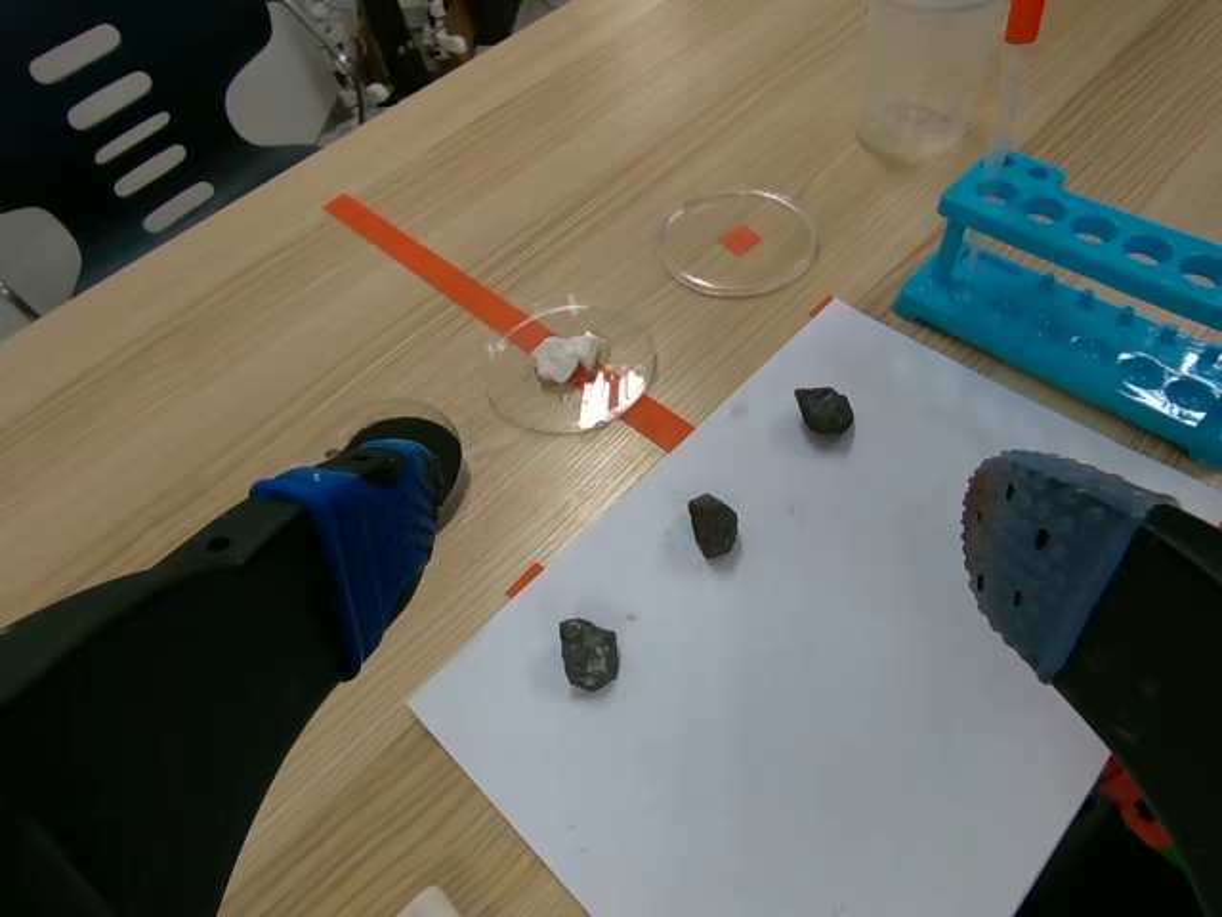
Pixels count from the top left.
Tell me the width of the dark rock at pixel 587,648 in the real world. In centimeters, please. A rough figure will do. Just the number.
2
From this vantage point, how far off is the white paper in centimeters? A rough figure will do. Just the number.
28
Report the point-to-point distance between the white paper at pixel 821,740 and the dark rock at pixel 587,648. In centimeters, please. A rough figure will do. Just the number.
9
